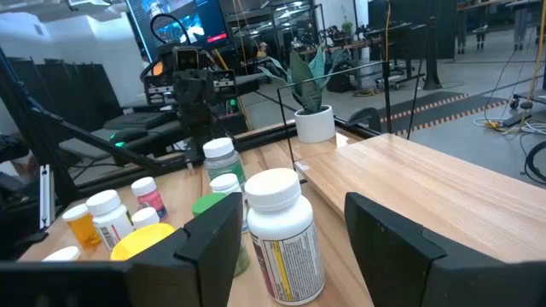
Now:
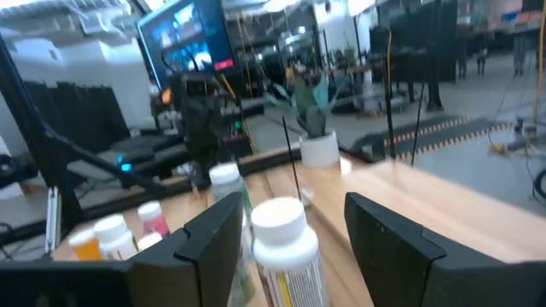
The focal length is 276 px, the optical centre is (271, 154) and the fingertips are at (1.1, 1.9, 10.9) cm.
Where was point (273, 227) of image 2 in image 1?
[266, 195]
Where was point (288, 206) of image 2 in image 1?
[283, 177]
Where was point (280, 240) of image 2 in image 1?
[274, 209]
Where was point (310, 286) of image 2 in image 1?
[304, 255]
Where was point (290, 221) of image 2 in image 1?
[284, 189]
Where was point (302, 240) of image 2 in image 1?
[296, 209]
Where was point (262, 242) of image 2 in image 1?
[256, 212]
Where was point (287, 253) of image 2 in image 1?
[282, 222]
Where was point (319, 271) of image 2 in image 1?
[314, 241]
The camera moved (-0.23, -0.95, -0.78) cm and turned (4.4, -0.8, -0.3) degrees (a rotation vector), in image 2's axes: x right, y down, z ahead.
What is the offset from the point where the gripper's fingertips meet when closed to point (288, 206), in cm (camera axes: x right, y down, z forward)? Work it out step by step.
Same point in image 1: (283, 177)
Lens distortion: small
With the camera's turn undone = (283, 177) rotated by (-4.4, 0.8, 0.3) degrees = (287, 199)
Disparity in y = 199 − 206 = -7 px, too small to triangulate
Estimated depth ≈ 26.4 cm
Right of the camera = (x − centre x) × depth ÷ focal length = (288 − 271) × 26.4 ÷ 276 = 1.6 cm
Down from the camera = (y − centre y) × depth ÷ focal length = (206 − 154) × 26.4 ÷ 276 = 5.0 cm
From the fingertips = (right, down, depth) − fingertips = (1.6, 5.0, 26.4) − (1.1, 1.9, 10.9) = (0.5, 3.1, 15.5) cm
Between the fingers? no
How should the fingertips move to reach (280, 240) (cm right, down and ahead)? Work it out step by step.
Same point in image 1: (274, 209)
Lens distortion: small
With the camera's turn undone = (274, 209) rotated by (-4.4, 0.8, 0.3) degrees = (278, 231)
Disparity in y = 231 − 240 = -9 px, too small to triangulate
Estimated depth ≈ 24.5 cm
Right of the camera = (x − centre x) × depth ÷ focal length = (280 − 271) × 24.5 ÷ 276 = 0.8 cm
Down from the camera = (y − centre y) × depth ÷ focal length = (240 − 154) × 24.5 ÷ 276 = 7.6 cm
From the fingertips = (right, down, depth) − fingertips = (0.8, 7.6, 24.5) − (1.1, 1.9, 10.9) = (-0.3, 5.7, 13.6) cm
Between the fingers? no
